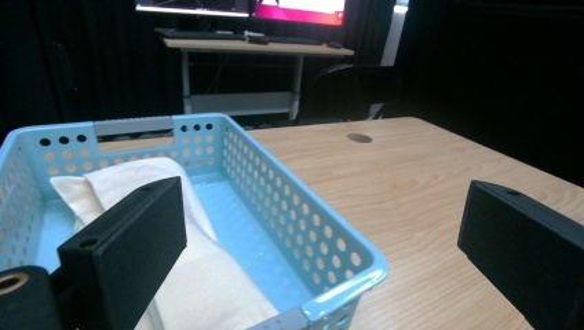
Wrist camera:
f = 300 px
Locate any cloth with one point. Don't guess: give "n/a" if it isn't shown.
x=207, y=282
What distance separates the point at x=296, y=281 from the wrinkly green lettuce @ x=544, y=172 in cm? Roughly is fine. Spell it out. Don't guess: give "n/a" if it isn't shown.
n/a
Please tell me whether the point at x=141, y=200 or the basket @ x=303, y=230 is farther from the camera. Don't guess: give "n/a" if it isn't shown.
the basket @ x=303, y=230
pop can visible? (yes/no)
no
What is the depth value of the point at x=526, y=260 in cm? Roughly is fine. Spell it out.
seven centimetres
